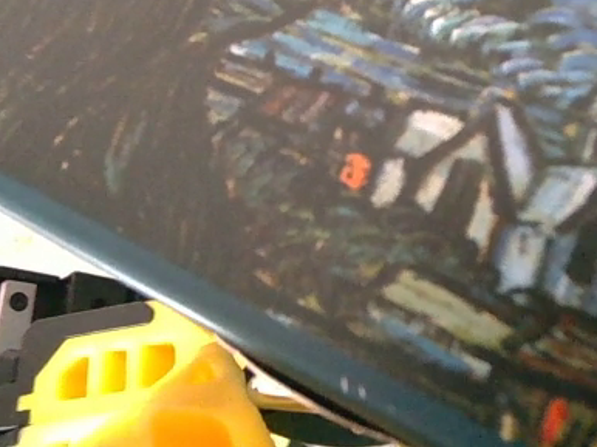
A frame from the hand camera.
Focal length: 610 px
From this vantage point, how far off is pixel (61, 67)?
3.2 inches.

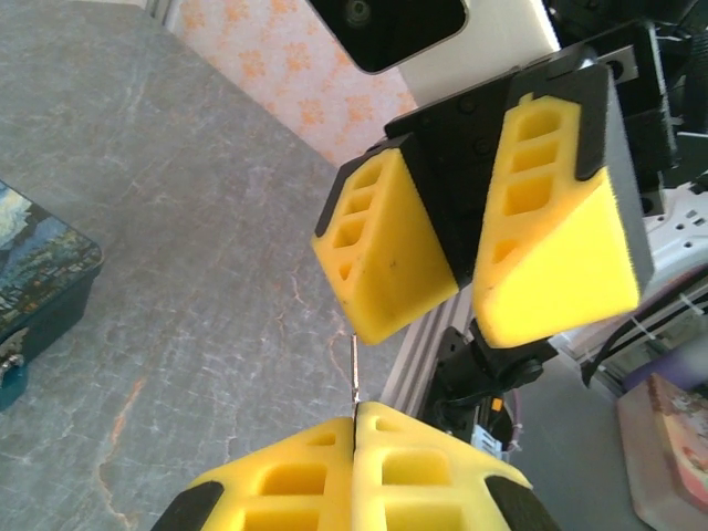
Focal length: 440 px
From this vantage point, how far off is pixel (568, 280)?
3.5 inches.

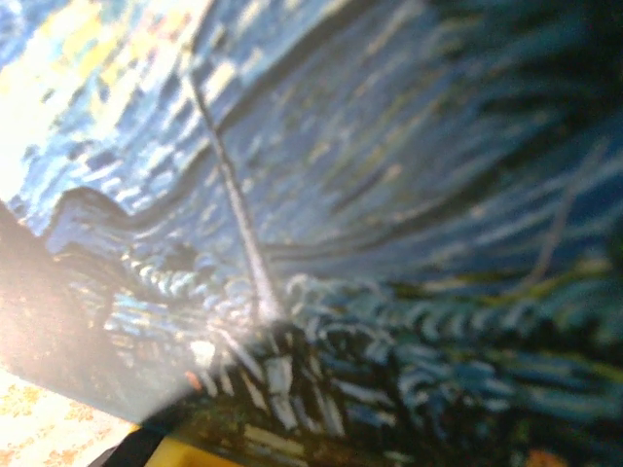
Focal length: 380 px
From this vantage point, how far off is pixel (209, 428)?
2.1 inches.

